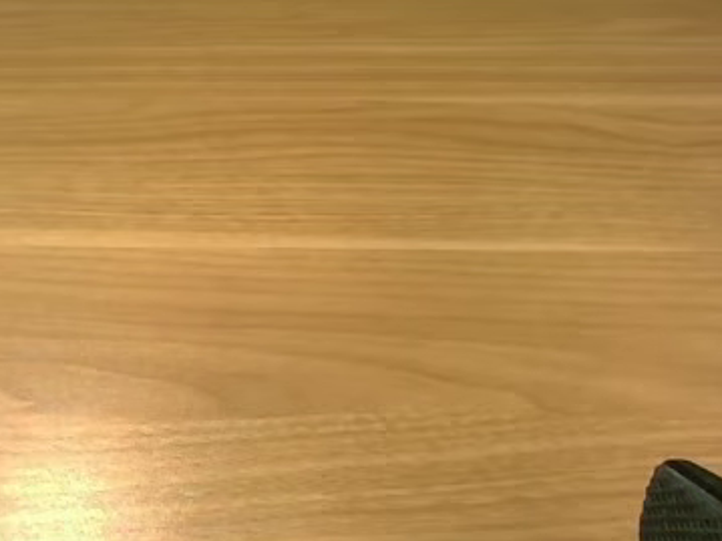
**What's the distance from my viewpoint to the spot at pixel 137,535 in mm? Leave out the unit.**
218

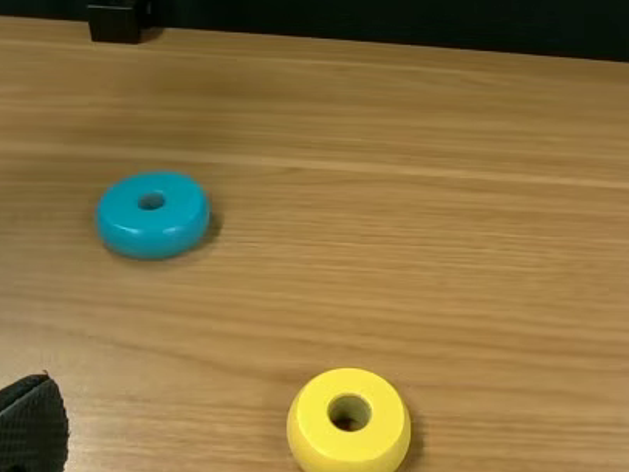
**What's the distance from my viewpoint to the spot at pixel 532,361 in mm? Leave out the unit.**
290

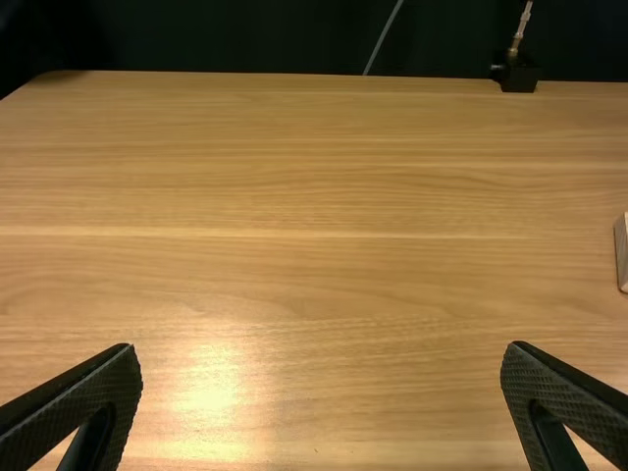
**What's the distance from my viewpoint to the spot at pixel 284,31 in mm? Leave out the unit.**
556

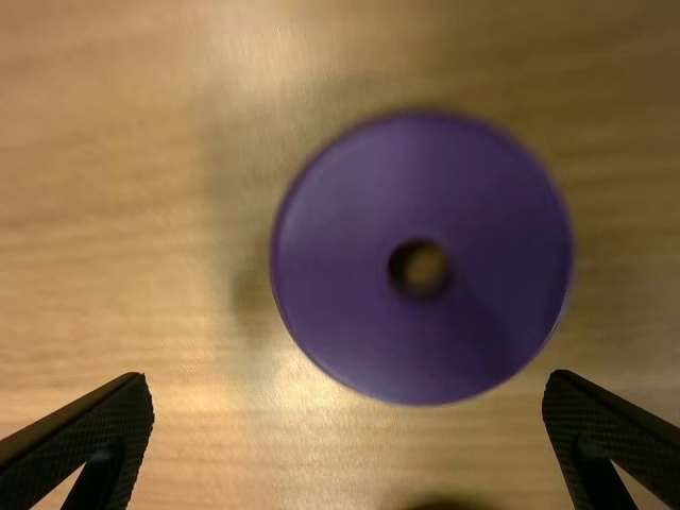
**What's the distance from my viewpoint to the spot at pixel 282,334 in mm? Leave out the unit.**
129

